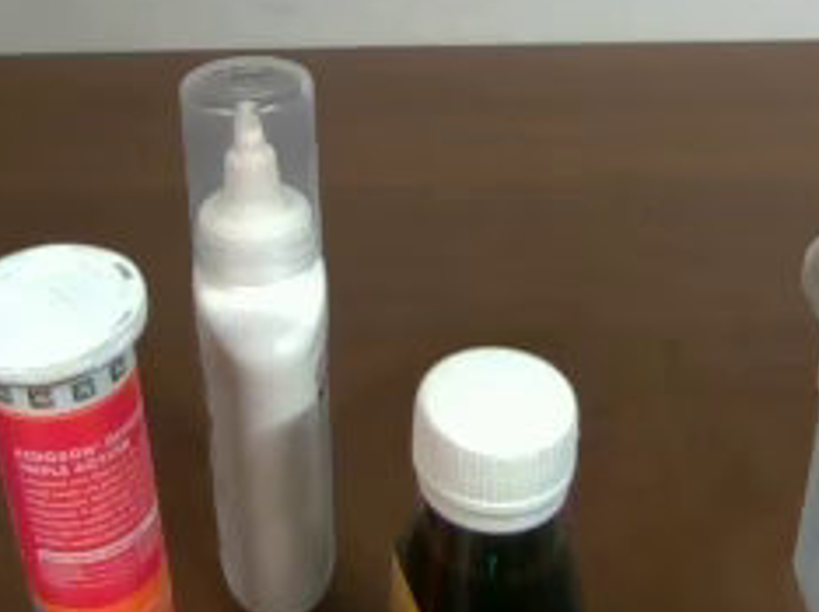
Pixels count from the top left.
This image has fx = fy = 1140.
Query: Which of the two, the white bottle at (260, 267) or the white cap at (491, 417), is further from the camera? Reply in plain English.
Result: Checking the white bottle at (260, 267) against the white cap at (491, 417), the farther from the camera turns out to be the white bottle.
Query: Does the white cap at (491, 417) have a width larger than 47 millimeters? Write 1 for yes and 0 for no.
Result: 0
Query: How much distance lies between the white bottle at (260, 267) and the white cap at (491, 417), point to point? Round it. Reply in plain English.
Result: The distance separating the white bottle at (260, 267) and the white cap at (491, 417) is roughly 7 centimeters.
